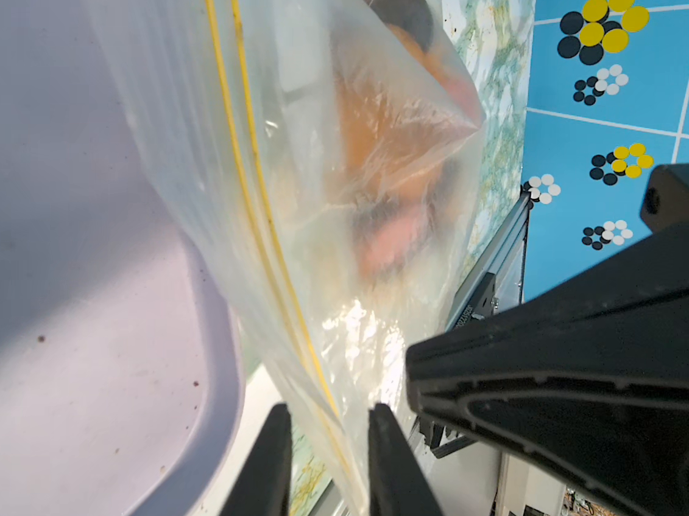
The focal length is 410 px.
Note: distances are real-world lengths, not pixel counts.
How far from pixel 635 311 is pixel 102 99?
5.48 inches

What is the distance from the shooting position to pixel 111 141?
105 millimetres

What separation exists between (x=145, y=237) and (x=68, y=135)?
36 millimetres

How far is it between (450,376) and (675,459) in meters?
0.055

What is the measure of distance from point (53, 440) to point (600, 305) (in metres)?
0.146

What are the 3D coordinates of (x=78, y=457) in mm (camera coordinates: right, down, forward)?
(-77, 53, 124)

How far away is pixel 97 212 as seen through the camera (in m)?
0.108

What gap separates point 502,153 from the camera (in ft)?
1.628

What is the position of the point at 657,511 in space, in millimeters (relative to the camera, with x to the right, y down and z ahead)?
(75, 56, 113)

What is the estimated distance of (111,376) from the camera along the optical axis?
0.126m

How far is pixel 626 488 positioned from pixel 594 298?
4.9 cm

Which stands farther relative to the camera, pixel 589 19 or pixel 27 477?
pixel 589 19

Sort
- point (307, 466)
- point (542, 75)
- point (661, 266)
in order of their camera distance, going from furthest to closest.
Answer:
point (542, 75) → point (307, 466) → point (661, 266)

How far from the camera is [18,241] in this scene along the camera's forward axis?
9.5 cm

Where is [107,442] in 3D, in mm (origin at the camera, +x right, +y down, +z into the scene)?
(-73, 52, 131)

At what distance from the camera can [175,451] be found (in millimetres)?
156

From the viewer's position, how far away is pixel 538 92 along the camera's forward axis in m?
0.602

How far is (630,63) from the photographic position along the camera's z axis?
53.4cm

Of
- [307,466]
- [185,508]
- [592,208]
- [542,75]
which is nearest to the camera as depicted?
[185,508]

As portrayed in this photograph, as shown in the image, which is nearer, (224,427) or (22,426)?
(22,426)

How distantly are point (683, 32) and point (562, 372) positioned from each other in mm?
610

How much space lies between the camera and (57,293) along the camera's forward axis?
0.346ft
